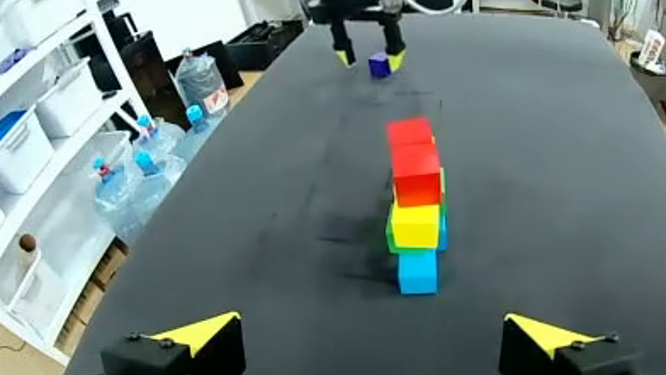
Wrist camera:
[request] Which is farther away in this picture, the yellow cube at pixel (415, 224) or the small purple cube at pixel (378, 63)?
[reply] small purple cube
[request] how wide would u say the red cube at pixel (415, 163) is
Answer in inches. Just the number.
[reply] 1.2
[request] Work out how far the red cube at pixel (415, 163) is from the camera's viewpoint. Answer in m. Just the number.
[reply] 0.232
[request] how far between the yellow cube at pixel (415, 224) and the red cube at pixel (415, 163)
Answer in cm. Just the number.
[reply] 4.2
